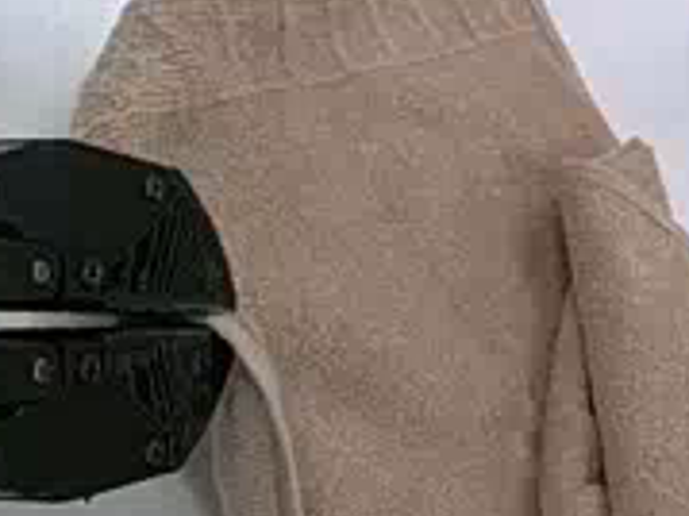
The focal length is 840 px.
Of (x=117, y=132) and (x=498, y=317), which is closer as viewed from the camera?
(x=117, y=132)

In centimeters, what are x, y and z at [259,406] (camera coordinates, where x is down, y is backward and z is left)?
(4.3, -24.7, 2.3)

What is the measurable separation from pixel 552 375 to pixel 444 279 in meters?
0.057

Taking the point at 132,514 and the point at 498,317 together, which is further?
the point at 498,317

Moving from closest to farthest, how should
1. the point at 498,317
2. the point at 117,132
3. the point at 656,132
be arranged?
the point at 117,132 < the point at 498,317 < the point at 656,132

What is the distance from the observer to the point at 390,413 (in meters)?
0.274

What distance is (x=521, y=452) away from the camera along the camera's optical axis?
0.295 m

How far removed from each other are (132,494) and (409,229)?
0.137 metres

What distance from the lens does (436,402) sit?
0.284m

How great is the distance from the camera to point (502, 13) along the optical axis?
15.67 inches

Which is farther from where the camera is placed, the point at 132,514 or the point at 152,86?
the point at 152,86

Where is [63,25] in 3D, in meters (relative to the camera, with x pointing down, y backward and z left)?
(-0.071, -0.286, 0.084)

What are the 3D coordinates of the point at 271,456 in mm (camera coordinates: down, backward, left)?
(57, -244, 20)

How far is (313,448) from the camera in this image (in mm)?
256

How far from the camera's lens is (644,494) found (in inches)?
10.60

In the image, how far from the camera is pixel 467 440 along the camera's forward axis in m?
0.285

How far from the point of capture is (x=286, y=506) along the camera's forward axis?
239 mm

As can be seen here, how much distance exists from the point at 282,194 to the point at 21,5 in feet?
0.309

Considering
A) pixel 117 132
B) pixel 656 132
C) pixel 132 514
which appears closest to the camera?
pixel 132 514

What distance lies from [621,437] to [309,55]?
182 mm

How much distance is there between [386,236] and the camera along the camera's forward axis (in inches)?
12.12

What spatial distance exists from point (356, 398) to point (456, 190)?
0.105 meters

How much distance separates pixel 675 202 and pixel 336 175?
0.217 metres
